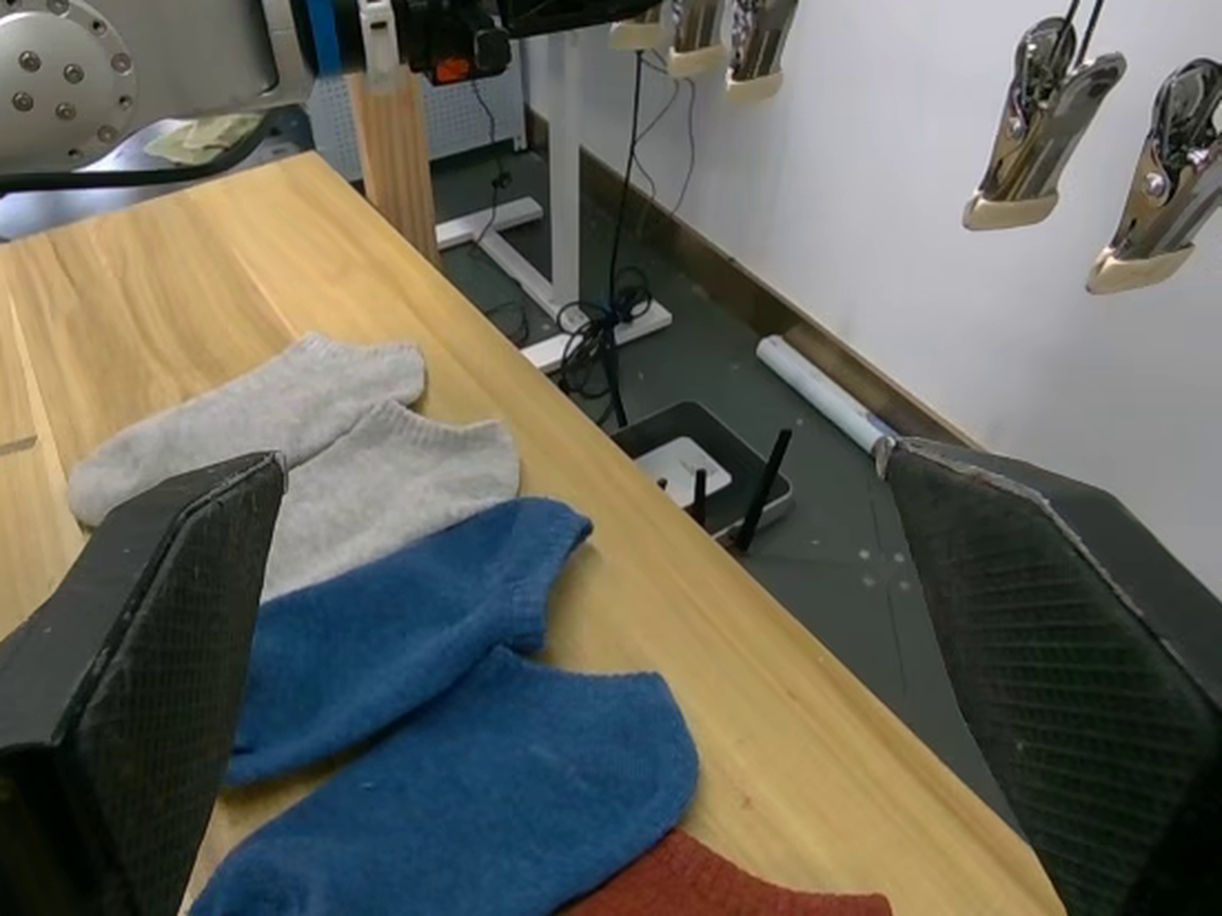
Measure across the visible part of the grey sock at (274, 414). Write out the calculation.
Real span ≈ 19.6 cm
Edges: (75, 515), (411, 345)
Span in the image = √((411 - 75)² + (515 - 345)²) = 377 px
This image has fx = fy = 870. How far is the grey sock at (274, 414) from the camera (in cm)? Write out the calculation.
Distance from the camera = focal length × real span / span in the image = 870 × 19.6 / 377 = 45.2 cm
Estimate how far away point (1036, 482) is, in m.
0.080
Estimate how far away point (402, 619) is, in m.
0.346
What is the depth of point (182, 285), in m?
0.601
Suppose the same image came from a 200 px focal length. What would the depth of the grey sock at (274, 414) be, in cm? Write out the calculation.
Distance from the camera = focal length × real span / span in the image = 200 × 19.6 / 377 = 10.4 cm
